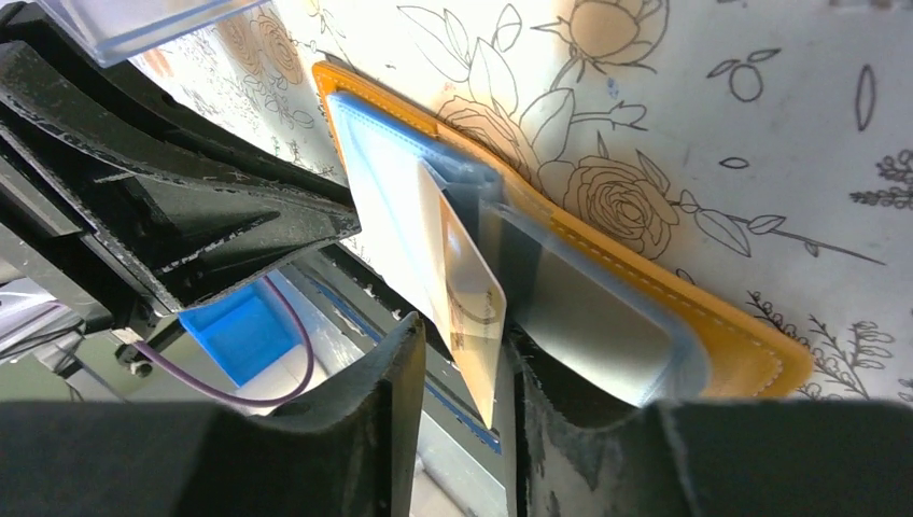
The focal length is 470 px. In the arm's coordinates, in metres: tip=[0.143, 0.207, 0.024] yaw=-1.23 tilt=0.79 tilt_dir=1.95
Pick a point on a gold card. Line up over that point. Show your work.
Gold card: at (469, 293)
Where the gripper would land: (467, 313)
Offset right in the image ~ -0.001 m
Offset up in the image ~ 0.009 m
Image right, in the arm's axes = (cos(yaw), sin(yaw)) = (cos(-1.23), sin(-1.23)) = (0.334, -0.942)
Image up, in the arm's axes = (-sin(yaw), cos(yaw)) = (0.942, 0.334)
Move = offset right * image right + offset up * image up = -0.001 * (0.334, -0.942) + 0.009 * (0.942, 0.334) = (0.008, 0.004) m
Goal = tip + move = (0.143, 0.207) + (0.008, 0.004) = (0.151, 0.211) m
Length of the move = sqrt(0.008**2 + 0.004**2) = 0.009 m
Already lined up (within 0.02 m)? 0.009 < 0.02, so yes
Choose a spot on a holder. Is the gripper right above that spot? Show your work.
Holder: at (743, 347)
Where the gripper would land: (467, 313)
Offset right in the image ~ 0.065 m
Offset up in the image ~ 0.043 m (measured parallel to the ground, though from here the point appears below the landing spot)
Image right, in the arm's axes = (cos(yaw), sin(yaw)) = (cos(-1.23), sin(-1.23)) = (0.334, -0.942)
Image up, in the arm's axes = (-sin(yaw), cos(yaw)) = (0.942, 0.334)
Move = offset right * image right + offset up * image up = 0.065 * (0.334, -0.942) + 0.043 * (0.942, 0.334) = (0.062, -0.047) m
Goal = tip + move = (0.143, 0.207) + (0.062, -0.047) = (0.205, 0.160) m
Length of the move = sqrt(0.062**2 + (-0.047)**2) = 0.078 m
Lined up (within 0.02 m)? 0.078 >= 0.02, so no
